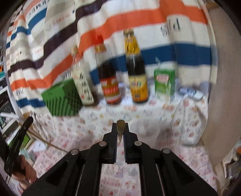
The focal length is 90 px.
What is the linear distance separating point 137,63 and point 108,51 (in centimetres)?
11.3

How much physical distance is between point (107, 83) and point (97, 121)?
0.159 meters

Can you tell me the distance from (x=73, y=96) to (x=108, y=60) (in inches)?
7.74

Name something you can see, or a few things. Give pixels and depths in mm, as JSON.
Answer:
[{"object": "green carton", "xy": [165, 83], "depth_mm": 266}]

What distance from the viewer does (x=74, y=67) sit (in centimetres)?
29.5

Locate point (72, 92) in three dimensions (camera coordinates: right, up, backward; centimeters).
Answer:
(-18.8, 3.5, -33.1)

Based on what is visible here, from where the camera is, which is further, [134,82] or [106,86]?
[106,86]

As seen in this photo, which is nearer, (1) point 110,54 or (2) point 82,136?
(1) point 110,54

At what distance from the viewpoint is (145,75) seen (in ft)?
0.890

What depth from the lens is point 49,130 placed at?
1.654ft

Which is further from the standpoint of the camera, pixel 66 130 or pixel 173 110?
pixel 66 130

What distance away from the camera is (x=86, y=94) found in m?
0.341

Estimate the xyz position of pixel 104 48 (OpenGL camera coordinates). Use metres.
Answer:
(-0.051, 0.176, -0.263)

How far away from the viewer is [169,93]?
0.268 meters

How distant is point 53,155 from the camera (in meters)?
0.312

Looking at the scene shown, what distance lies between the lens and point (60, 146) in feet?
1.219

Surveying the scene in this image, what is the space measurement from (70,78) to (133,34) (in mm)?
357

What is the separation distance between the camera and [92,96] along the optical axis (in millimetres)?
344
